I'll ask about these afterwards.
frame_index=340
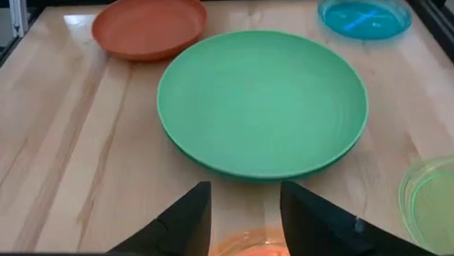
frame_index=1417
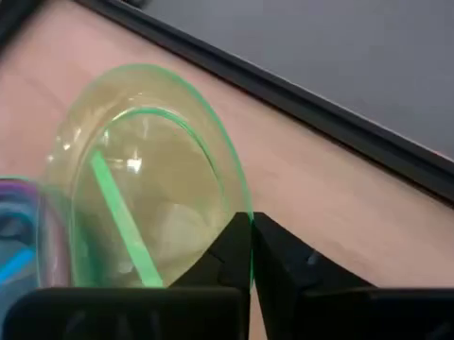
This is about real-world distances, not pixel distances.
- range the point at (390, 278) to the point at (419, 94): 13 centimetres
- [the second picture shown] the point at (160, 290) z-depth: 3 centimetres
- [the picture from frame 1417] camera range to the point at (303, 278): 6 centimetres
